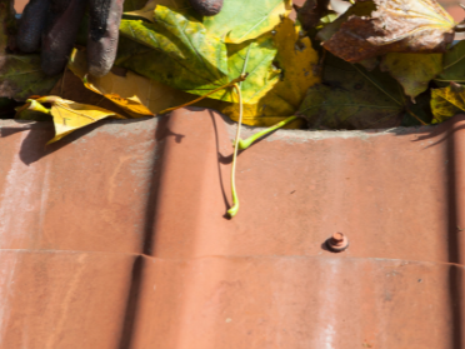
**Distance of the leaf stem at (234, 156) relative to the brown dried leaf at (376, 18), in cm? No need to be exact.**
14 cm

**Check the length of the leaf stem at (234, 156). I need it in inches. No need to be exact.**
4 in

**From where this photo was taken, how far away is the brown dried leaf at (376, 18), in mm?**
696 mm

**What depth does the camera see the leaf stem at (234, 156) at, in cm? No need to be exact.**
69 cm

